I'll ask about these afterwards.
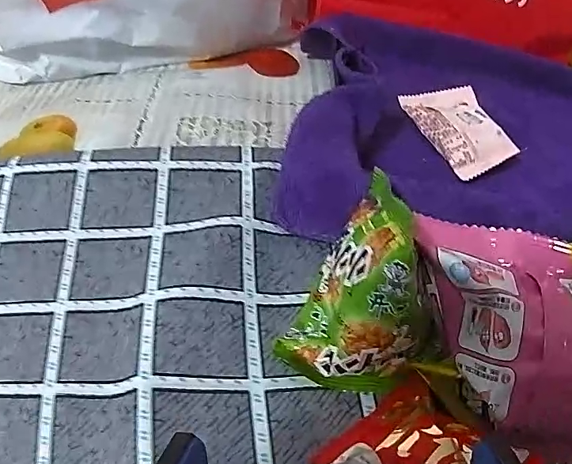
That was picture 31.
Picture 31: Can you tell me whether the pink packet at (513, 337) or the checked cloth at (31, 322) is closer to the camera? the pink packet
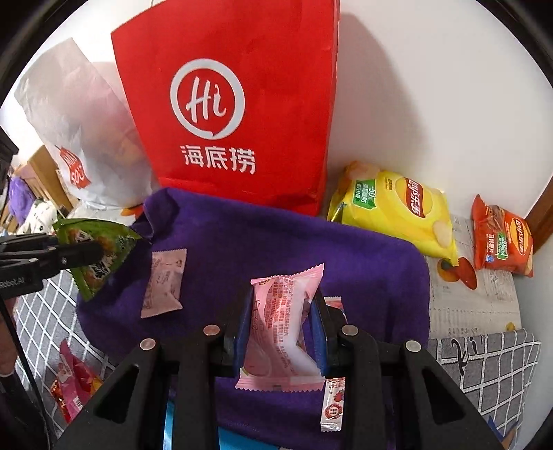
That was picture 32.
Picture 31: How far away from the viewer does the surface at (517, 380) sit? roughly 13.5 centimeters
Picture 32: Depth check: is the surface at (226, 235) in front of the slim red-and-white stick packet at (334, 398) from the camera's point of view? nope
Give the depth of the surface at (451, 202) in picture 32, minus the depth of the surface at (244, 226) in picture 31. 4.7 centimeters
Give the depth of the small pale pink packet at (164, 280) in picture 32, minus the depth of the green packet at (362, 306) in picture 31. 3.0 centimeters
